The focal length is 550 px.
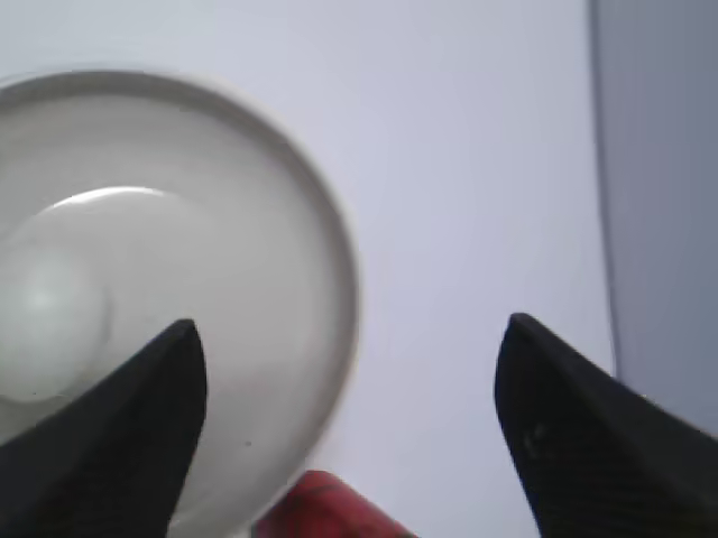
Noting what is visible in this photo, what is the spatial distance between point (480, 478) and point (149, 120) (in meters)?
0.250

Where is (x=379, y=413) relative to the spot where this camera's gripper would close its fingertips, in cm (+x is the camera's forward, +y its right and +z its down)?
(16.6, 1.1, 6.0)

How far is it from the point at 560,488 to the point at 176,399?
0.226ft

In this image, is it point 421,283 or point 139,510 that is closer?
point 139,510

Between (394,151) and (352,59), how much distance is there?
2.11 inches

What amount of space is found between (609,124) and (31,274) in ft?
1.100

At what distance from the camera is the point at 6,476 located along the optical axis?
6.5 cm

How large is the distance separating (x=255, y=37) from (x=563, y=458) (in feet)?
0.813

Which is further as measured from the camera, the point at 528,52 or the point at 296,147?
the point at 528,52

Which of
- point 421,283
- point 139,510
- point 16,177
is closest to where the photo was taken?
point 139,510

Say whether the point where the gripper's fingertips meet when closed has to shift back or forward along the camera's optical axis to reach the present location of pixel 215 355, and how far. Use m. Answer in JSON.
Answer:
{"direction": "forward", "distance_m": 0.132}

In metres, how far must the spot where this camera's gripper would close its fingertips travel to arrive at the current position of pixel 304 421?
0.144

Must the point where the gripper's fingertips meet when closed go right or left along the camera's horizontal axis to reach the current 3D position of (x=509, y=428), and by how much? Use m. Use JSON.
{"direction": "right", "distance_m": 0.032}

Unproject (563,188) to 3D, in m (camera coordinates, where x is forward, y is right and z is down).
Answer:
(0.343, 0.126, -0.037)

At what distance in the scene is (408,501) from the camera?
28.9 cm

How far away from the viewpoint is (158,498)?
0.308ft

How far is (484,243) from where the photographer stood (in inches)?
12.53

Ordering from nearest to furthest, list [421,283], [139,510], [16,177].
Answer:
1. [139,510]
2. [16,177]
3. [421,283]

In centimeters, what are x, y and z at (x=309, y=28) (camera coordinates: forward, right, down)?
(28.9, -2.7, -11.5)

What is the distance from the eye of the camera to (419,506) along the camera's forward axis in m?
0.291

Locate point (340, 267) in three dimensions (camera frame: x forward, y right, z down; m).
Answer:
(0.260, -0.010, 0.009)

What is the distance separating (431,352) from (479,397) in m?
0.040

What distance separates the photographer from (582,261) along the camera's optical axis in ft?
1.133

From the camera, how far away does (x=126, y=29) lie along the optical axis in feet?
0.835

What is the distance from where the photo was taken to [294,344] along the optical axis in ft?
0.861

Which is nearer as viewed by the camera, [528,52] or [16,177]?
[16,177]

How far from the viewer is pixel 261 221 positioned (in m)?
0.264
